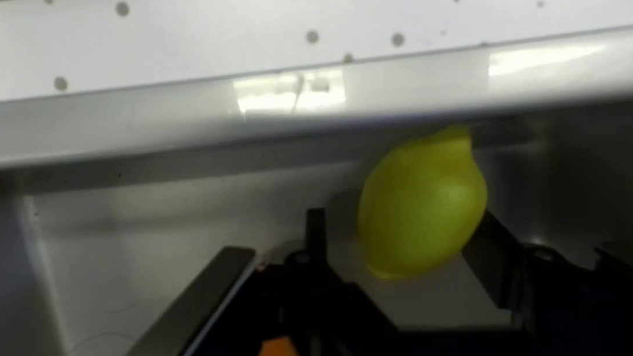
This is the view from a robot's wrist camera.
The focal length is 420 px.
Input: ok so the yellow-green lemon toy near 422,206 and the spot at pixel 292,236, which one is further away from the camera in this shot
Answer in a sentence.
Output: Depth comparison of the yellow-green lemon toy near 422,206 and the spot at pixel 292,236: the farther is the spot at pixel 292,236.
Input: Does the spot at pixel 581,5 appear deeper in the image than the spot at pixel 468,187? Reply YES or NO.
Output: NO
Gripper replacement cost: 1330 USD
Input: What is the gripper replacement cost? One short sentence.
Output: The gripper replacement cost is 1330 USD.
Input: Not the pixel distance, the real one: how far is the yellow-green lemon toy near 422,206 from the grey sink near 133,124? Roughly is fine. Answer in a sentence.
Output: The distance from the yellow-green lemon toy near 422,206 to the grey sink near 133,124 is 0.08 m.
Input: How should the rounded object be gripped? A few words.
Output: gently, around its middle
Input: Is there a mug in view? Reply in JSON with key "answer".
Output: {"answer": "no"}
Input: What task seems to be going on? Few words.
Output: picking or placing a lemon-like object
